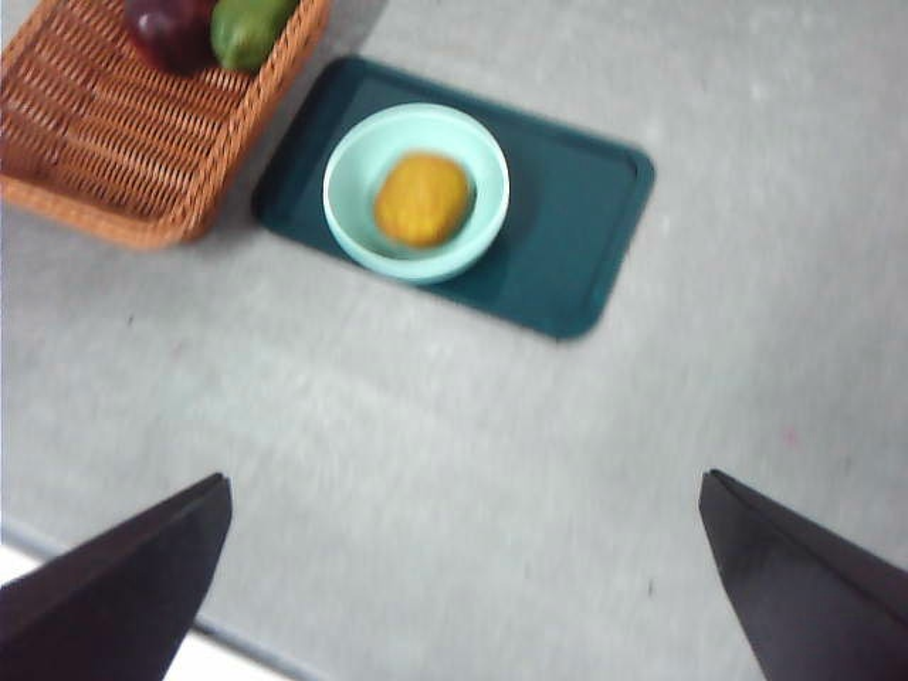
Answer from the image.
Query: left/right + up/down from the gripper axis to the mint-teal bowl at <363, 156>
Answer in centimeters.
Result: left: 6.9 cm, up: 3.0 cm
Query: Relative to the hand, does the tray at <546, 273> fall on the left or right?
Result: right
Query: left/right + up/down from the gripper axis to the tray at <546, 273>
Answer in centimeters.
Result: right: 5.7 cm, down: 4.8 cm
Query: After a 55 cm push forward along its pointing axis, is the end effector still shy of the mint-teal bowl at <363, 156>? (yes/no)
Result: no
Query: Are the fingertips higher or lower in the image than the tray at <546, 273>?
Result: lower
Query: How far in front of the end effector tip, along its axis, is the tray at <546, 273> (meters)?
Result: 0.332 m
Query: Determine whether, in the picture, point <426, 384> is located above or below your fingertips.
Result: above
